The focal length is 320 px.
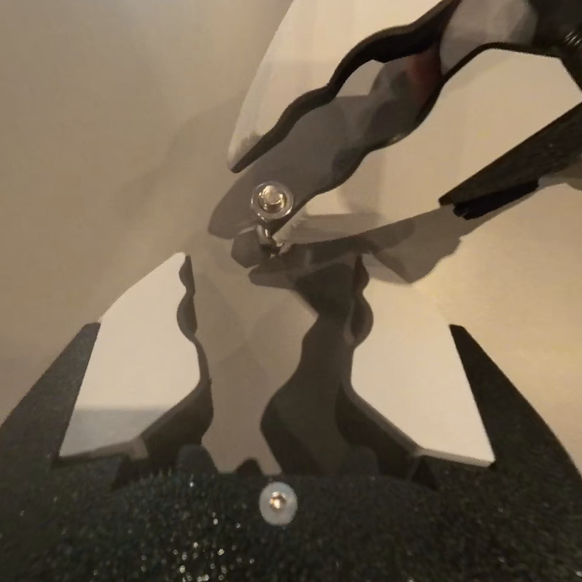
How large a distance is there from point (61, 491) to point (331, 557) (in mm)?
45

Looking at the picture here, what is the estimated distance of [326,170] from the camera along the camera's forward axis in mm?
165

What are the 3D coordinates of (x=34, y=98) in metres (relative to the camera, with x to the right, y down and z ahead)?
(-0.143, -0.107, 0.168)

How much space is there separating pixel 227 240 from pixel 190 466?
111mm

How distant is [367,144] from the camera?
0.555 feet

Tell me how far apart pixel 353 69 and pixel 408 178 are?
0.041 metres

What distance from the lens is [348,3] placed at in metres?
0.089

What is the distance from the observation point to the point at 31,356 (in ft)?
0.444

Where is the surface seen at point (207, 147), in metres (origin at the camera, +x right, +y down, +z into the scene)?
(-0.045, -0.076, 0.165)

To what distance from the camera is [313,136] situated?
6.68 inches

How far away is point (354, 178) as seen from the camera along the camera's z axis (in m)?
0.101

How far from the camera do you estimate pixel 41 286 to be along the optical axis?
0.143 meters

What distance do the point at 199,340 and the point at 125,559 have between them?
0.099 metres

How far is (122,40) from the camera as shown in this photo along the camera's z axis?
18.1cm

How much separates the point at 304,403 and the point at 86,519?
3.78 inches

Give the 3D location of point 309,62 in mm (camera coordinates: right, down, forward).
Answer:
(5, -69, 95)

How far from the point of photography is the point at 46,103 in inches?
6.62

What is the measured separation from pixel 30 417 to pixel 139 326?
3.0cm
